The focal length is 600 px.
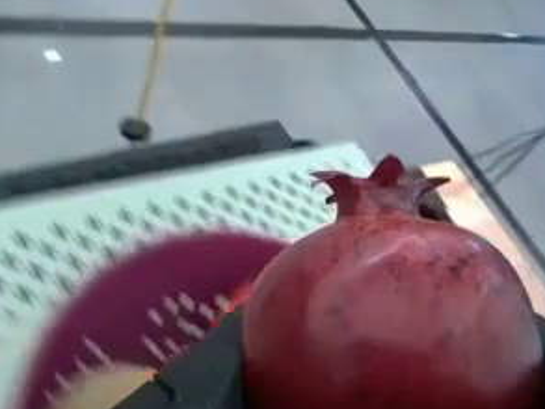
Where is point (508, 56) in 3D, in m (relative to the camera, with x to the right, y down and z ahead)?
(1.366, -0.854, 3.381)

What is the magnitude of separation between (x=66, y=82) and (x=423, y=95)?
1558 mm

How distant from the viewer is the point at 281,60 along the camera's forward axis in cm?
230.0

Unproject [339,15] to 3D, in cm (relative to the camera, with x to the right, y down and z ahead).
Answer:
(30.9, -85.2, 272.7)

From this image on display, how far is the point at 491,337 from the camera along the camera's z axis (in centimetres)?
7.5

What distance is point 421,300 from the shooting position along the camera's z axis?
0.248 feet

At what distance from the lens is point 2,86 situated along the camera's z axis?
161.2 centimetres

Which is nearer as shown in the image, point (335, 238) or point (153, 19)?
point (335, 238)

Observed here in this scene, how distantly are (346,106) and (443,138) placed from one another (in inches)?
19.73

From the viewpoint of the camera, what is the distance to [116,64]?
1.857 metres

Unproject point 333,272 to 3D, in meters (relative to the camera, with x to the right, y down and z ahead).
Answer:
(0.008, 0.009, 0.080)

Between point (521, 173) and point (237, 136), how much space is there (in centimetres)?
204.0

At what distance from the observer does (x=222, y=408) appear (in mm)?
69

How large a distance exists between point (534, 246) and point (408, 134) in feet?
2.278

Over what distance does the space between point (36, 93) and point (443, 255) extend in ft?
5.643

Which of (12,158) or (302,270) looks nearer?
(302,270)

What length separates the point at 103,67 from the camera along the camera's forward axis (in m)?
1.821

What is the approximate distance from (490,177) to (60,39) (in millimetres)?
1738

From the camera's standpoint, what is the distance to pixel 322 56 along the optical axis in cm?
245.6

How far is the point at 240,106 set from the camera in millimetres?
2029

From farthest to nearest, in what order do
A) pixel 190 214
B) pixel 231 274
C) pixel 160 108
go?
pixel 160 108 → pixel 190 214 → pixel 231 274

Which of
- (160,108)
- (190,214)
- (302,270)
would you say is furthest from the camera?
(160,108)

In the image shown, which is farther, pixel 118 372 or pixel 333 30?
pixel 333 30
